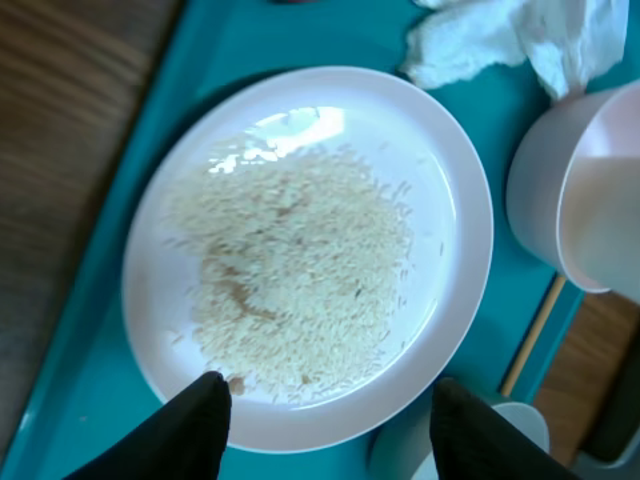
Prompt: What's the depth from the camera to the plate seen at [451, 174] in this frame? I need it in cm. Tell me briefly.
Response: Around 22.5 centimeters.

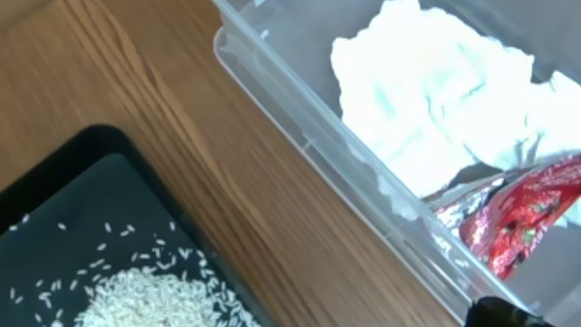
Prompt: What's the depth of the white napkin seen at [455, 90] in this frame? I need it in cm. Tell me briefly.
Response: Around 43.7 centimeters.

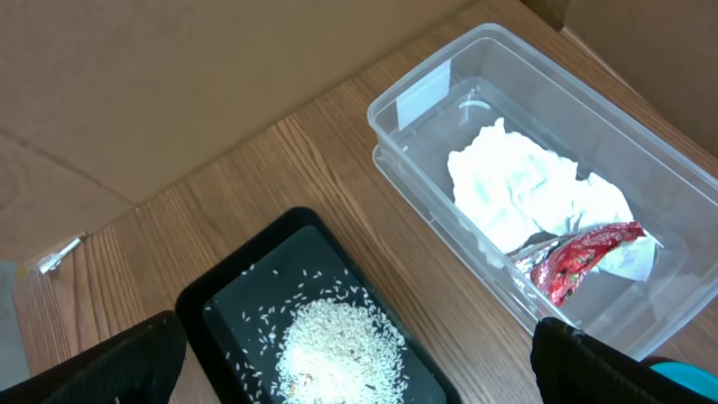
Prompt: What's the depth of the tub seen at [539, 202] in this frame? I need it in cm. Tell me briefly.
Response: Around 40.7 centimeters.

